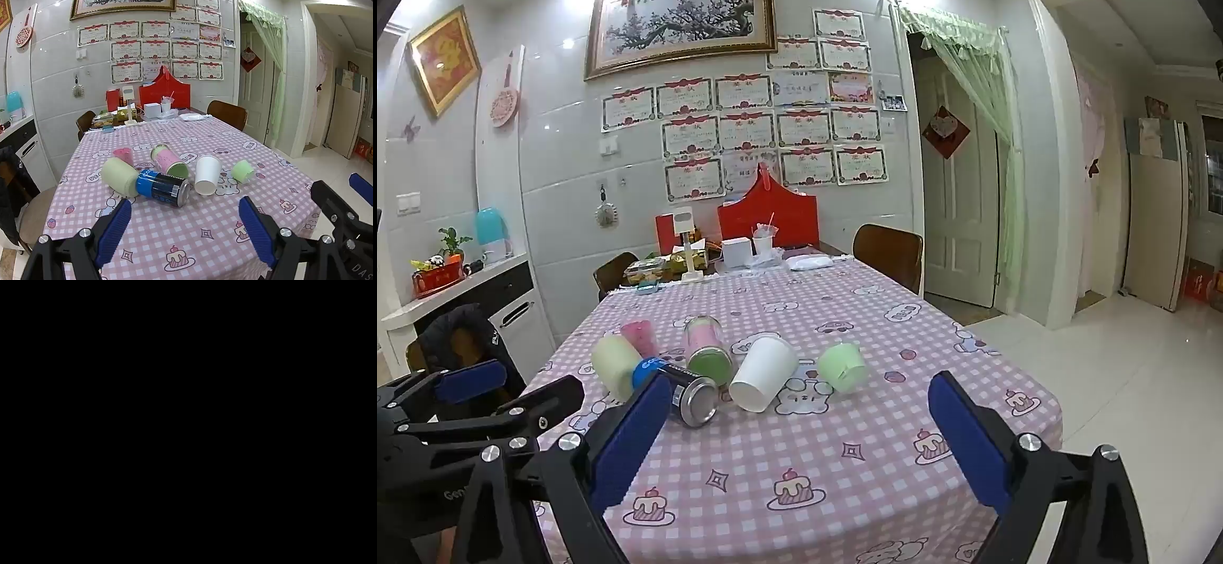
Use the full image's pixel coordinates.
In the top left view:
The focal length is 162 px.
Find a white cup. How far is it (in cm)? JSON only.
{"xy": [207, 175], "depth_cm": 38.4}
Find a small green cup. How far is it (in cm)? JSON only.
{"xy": [242, 171], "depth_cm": 41.3}
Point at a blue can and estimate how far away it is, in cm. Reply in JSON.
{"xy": [162, 187], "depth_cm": 34.0}
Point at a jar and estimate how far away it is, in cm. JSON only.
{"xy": [169, 159], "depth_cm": 42.7}
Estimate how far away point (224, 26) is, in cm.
126.2
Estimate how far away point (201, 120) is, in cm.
100.3
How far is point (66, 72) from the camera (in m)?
0.98
